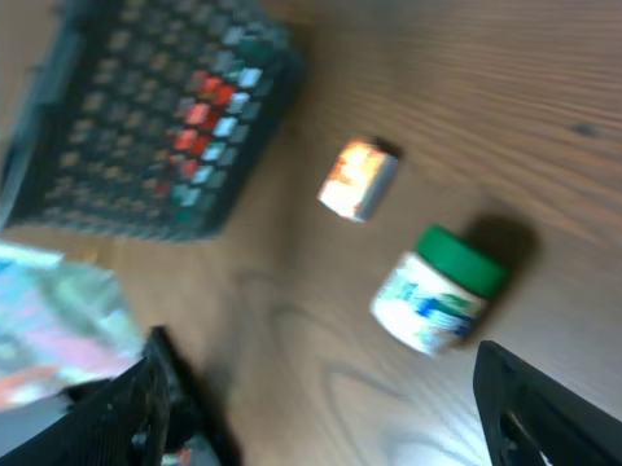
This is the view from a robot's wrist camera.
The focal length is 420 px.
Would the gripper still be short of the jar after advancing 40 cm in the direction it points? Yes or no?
No.
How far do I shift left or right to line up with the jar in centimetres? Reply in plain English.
Looks like 9 cm right.
